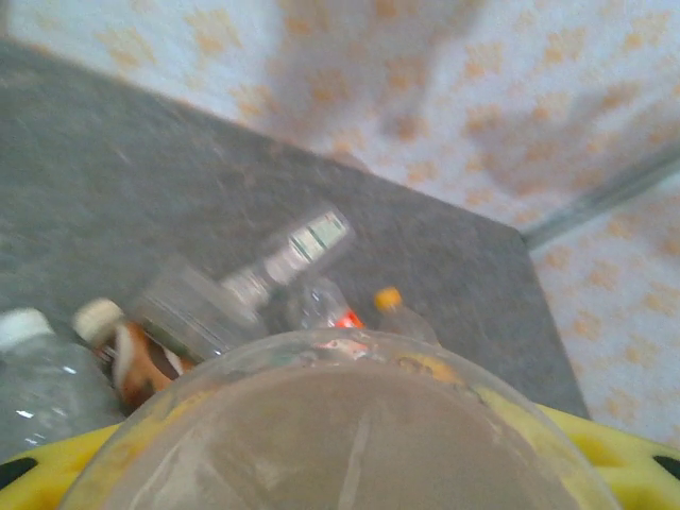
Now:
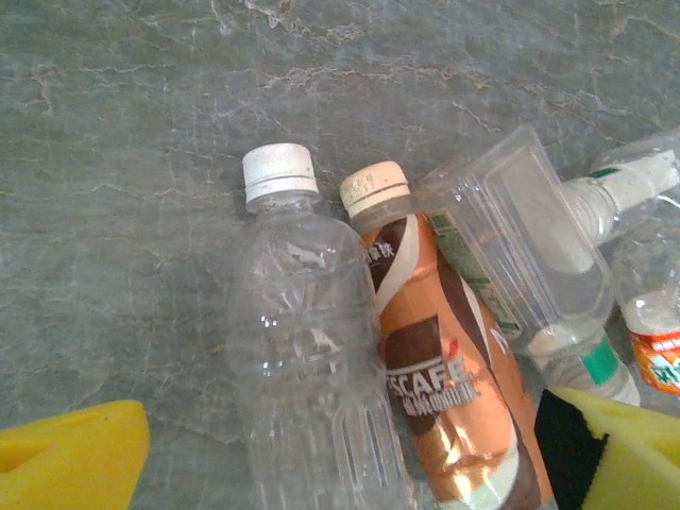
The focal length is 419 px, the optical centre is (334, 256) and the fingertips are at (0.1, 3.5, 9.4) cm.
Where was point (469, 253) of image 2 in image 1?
[168, 335]
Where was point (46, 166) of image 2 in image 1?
out of view
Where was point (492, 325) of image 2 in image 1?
[189, 368]
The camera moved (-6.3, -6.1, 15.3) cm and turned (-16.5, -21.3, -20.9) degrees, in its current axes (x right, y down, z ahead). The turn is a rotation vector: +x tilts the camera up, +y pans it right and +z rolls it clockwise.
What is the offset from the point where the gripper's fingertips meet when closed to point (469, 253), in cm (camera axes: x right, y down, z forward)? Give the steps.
In image 1: (168, 335)
Lens distortion: small
Corrected for the turn = (168, 335) rotated by (16.5, 21.3, 20.9) degrees = (335, 181)
Shift in x = 335 - 469 = -134 px
Pixels from centre = 335 - 334 = 1 px
Depth = (focal length * move right - pixels from centre * move ahead) / shift = (419 * (-6.3) - 1 * 15.3) / (-134) = (-2639.7 - 15.3) / (-134) = -2655 / (-134) = 19.8 cm
Right of the camera = (x - centre x) * depth / focal length = (469 - 334) * 19.8 / 419 = 6.4 cm
Down from the camera = (y - centre y) * depth / focal length = (253 - 256) * 19.8 / 419 = -0.1 cm
From the fingertips = (right, down, depth) - fingertips = (6.4, -0.1, 19.8) - (0.1, 3.5, 9.4) = (6.3, -3.6, 10.4) cm
If I closed now, would that point be between the fingertips? no
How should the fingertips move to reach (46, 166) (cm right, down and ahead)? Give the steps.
In image 1: out of view, so can't triangulate
Depth by eye ≈ 17.4 cm
Right of the camera ≈ -12.1 cm
Down from the camera ≈ -3.8 cm
From the fingertips = (right, down, depth) - fingertips = (-12.1, -3.8, 17.4) - (0.1, 3.5, 9.4) = (-12.2, -7.3, 8.0) cm
If I closed now, would that point be between the fingertips? no
